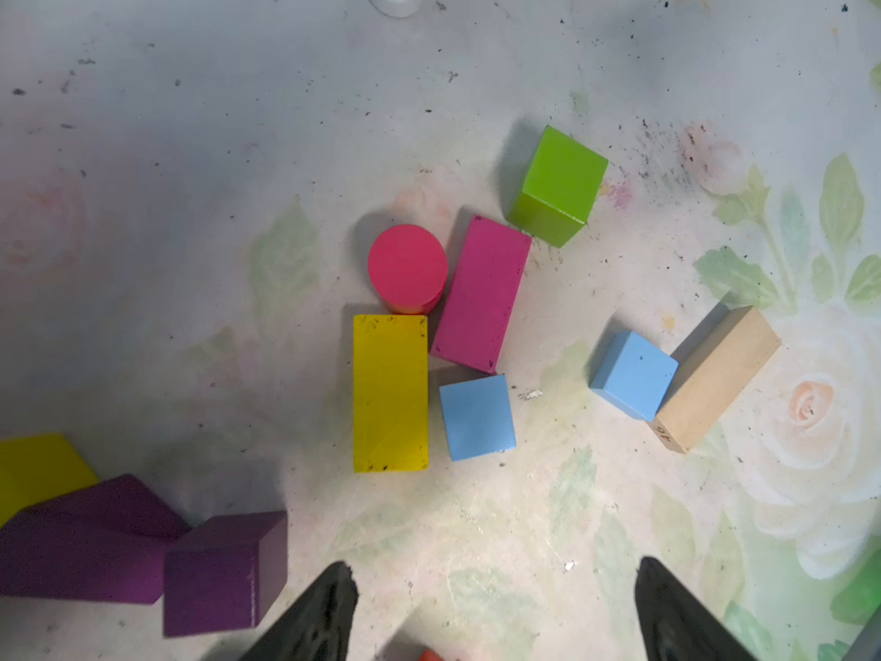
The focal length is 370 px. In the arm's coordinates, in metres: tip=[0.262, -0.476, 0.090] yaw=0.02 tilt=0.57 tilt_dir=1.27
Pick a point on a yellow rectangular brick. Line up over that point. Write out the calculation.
Yellow rectangular brick: pixel (389, 336)
Where the gripper would land: (462, 487)
Offset right in the image ≈ -0.031 m
Offset up in the image ≈ 0.061 m
Image right, in the arm's axes = (cos(yaw), sin(yaw)) = (cos(0.02), sin(0.02)) = (1.000, 0.020)
Image up, in the arm's axes = (-sin(yaw), cos(yaw)) = (-0.020, 1.000)
Move = offset right * image right + offset up * image up = -0.031 * (1.000, 0.020) + 0.061 * (-0.020, 1.000) = (-0.032, 0.060) m
Goal = tip + move = (0.262, -0.476) + (-0.032, 0.060) = (0.230, -0.416) m
Distance to move = sqrt((-0.032)^2 + 0.060^2) = 0.068 m
Lined up already (within 0.02 m)? 0.068 >= 0.02, so no
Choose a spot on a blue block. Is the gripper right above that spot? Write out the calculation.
Blue block: pixel (635, 373)
Where the gripper would land: (462, 487)
Offset right in the image ≈ 0.077 m
Offset up in the image ≈ 0.046 m
Image right, in the arm's axes = (cos(yaw), sin(yaw)) = (cos(0.02), sin(0.02)) = (1.000, 0.020)
Image up, in the arm's axes = (-sin(yaw), cos(yaw)) = (-0.020, 1.000)
Move = offset right * image right + offset up * image up = 0.077 * (1.000, 0.020) + 0.046 * (-0.020, 1.000) = (0.076, 0.048) m
Goal = tip + move = (0.262, -0.476) + (0.076, 0.048) = (0.338, -0.428) m
Distance to move = sqrt(0.076^2 + 0.048^2) = 0.090 m
Lined up (within 0.02 m)? 0.090 >= 0.02, so no
